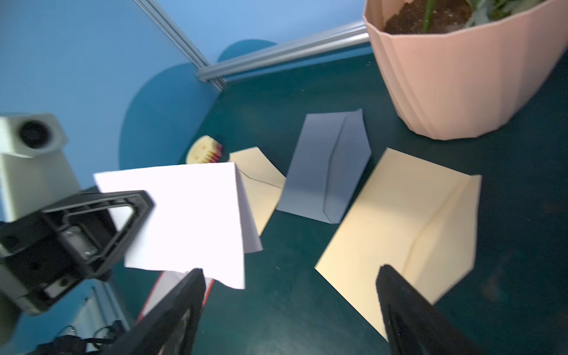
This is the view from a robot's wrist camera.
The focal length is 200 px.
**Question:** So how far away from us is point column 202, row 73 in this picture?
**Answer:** About 29.5 in

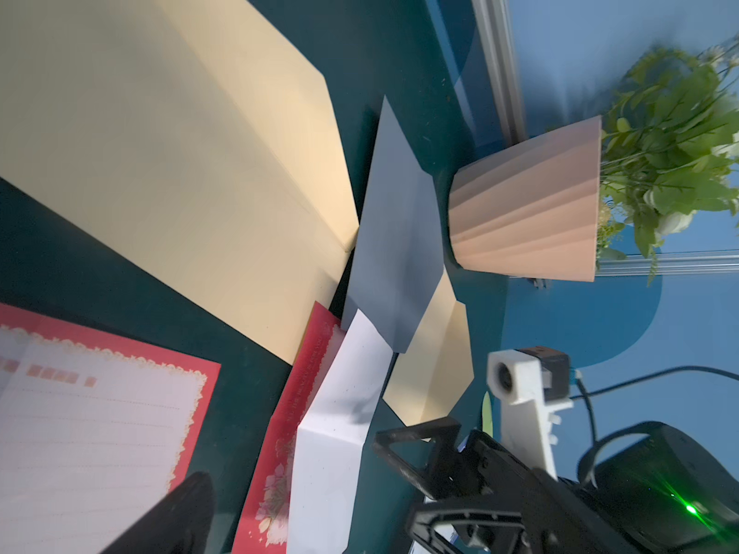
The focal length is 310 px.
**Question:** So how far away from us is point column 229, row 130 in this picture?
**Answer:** About 7.2 in

